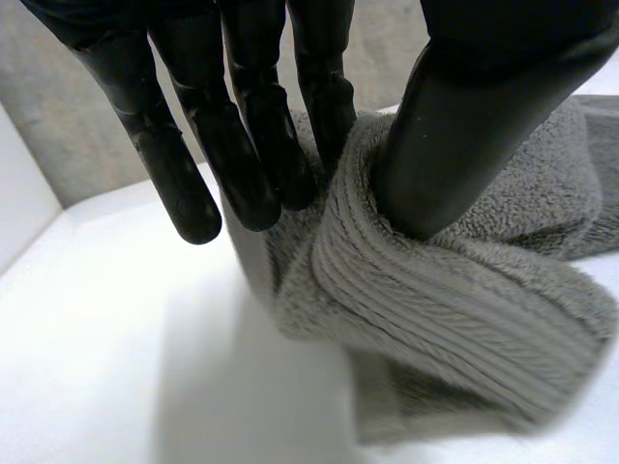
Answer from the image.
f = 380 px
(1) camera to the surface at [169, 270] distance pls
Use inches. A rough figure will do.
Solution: Its depth is about 13 in.
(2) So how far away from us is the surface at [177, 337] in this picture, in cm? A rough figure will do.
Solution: The surface at [177, 337] sits about 25 cm away.
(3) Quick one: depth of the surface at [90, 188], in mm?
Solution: Close to 640 mm.
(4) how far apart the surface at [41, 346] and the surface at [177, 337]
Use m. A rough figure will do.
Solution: They're about 0.12 m apart.
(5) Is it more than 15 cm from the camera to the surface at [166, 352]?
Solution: Yep.
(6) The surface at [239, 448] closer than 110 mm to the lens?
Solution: Nope.
